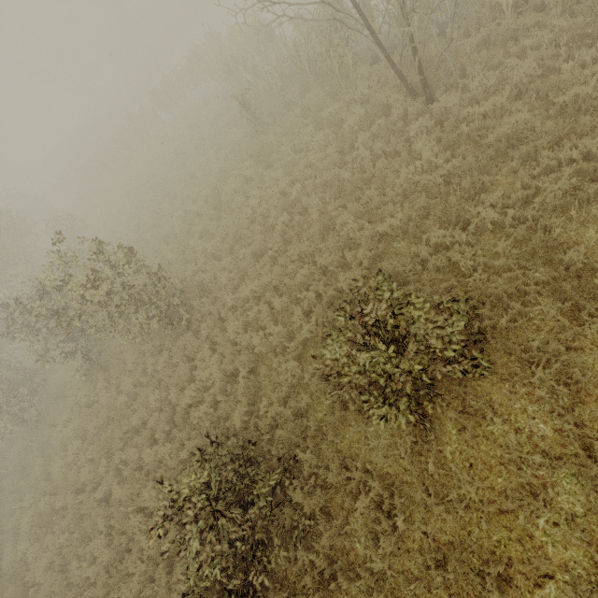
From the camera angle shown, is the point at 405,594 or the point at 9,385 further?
the point at 9,385

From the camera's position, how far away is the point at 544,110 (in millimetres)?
6324

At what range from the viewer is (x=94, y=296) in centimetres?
794

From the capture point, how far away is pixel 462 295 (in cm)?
577

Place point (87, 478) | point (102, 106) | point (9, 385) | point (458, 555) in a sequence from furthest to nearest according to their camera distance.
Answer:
point (102, 106) → point (9, 385) → point (87, 478) → point (458, 555)

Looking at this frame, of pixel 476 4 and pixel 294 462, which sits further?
pixel 476 4

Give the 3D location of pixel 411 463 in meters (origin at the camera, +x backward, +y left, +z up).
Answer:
(-5.13, -1.93, -2.83)

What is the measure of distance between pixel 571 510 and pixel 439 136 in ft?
24.8

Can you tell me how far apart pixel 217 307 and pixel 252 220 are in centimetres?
336

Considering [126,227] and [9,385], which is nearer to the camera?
[9,385]

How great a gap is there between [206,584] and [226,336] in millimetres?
5087

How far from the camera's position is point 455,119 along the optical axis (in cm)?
716

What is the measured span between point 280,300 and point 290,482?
13.5 ft

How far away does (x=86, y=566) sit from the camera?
26.7 feet

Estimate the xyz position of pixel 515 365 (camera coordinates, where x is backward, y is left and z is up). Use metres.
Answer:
(-4.88, -3.53, -1.09)

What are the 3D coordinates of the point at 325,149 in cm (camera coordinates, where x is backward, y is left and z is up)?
(-980, -87, 492)

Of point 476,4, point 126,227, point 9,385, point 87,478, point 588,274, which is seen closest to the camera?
point 588,274

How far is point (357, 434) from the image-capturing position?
5.76 metres

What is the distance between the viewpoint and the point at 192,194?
13641mm

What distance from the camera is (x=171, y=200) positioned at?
14.2 m

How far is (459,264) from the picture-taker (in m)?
5.76

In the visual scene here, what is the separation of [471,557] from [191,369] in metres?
7.73
